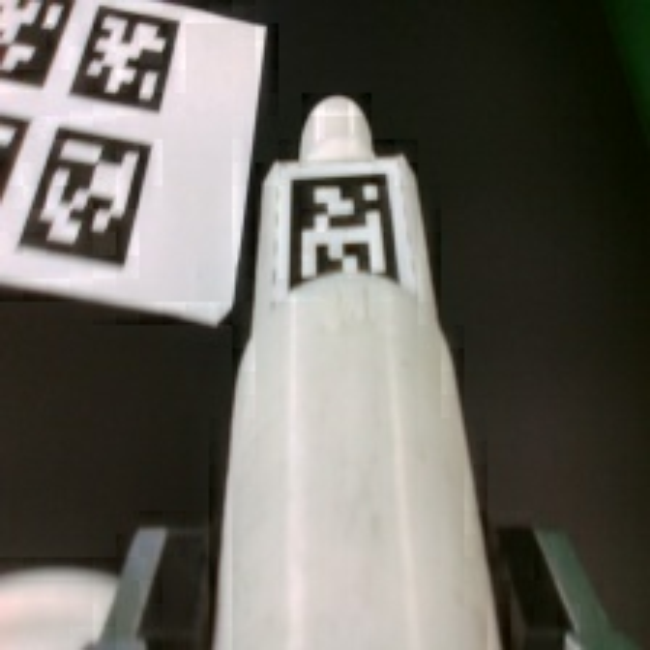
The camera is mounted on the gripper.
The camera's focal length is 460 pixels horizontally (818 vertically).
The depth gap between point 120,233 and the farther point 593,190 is 47mm.
